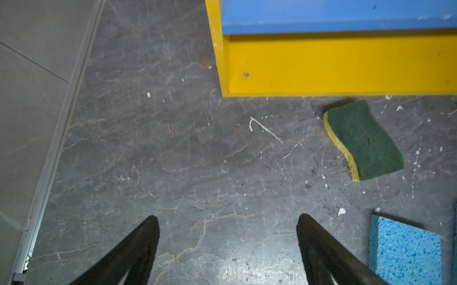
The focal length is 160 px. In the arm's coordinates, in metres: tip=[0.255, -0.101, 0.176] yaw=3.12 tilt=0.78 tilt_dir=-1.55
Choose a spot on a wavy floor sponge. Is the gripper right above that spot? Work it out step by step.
Wavy floor sponge: at (367, 146)
Going straight down, the gripper lands at: (232, 204)
Gap right in the picture ≈ 0.205 m
Gap up in the picture ≈ 0.077 m
Picture right, in the arm's axes = (cos(yaw), sin(yaw)) = (cos(3.12), sin(3.12)) = (-1.000, 0.022)
Picture up, in the arm's axes = (-sin(yaw), cos(yaw)) = (-0.022, -1.000)
Move = gap right × picture right + gap up × picture up = 0.205 × (-1.000, 0.022) + 0.077 × (-0.022, -1.000) = (-0.207, -0.072) m
New position = tip + move = (0.255, -0.101) + (-0.207, -0.072) = (0.048, -0.173) m
Length of the move = √((-0.207)² + (-0.072)²) = 0.219 m
Lined up (within 0.02 m)? 0.219 ≥ 0.02, so no
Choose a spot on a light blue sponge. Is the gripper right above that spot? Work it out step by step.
Light blue sponge: at (405, 248)
Going straight down, the gripper lands at: (232, 204)
Gap right in the picture ≈ 0.229 m
Gap up in the picture ≈ -0.050 m
Picture right, in the arm's axes = (cos(yaw), sin(yaw)) = (cos(3.12), sin(3.12)) = (-1.000, 0.022)
Picture up, in the arm's axes = (-sin(yaw), cos(yaw)) = (-0.022, -1.000)
Move = gap right × picture right + gap up × picture up = 0.229 × (-1.000, 0.022) + (-0.050) × (-0.022, -1.000) = (-0.228, 0.055) m
New position = tip + move = (0.255, -0.101) + (-0.228, 0.055) = (0.027, -0.046) m
Length of the move = √((-0.228)² + 0.055²) = 0.235 m
Lined up (within 0.02 m)? 0.235 ≥ 0.02, so no
